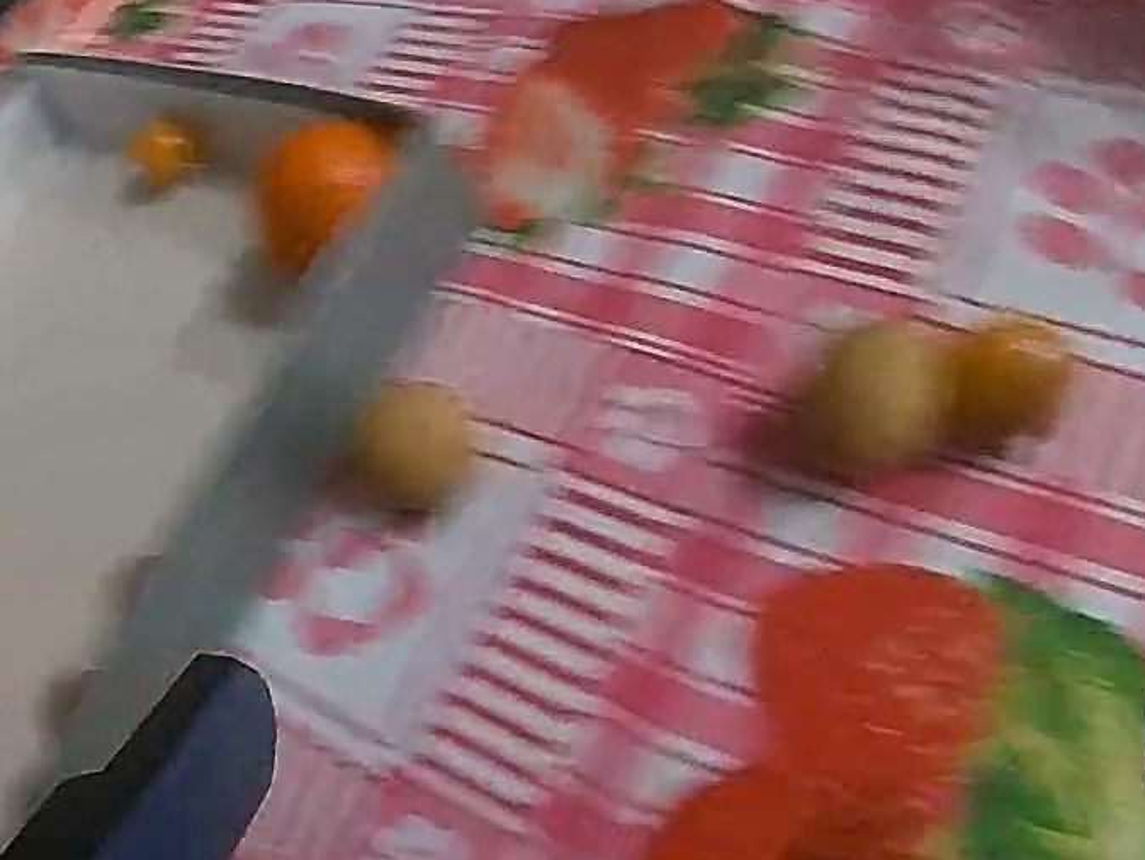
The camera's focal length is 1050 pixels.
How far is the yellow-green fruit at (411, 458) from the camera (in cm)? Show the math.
Physical size ≈ 2.5 cm
Edges: (411, 383), (411, 514)
Size in pixels = 514 - 383 = 131 px
Distance = focal length * physical size / size in pixels = 1050 * 2.5 / 131 = 20.0 cm
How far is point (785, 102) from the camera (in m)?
0.241
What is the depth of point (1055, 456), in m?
0.180
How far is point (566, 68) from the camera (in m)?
0.268
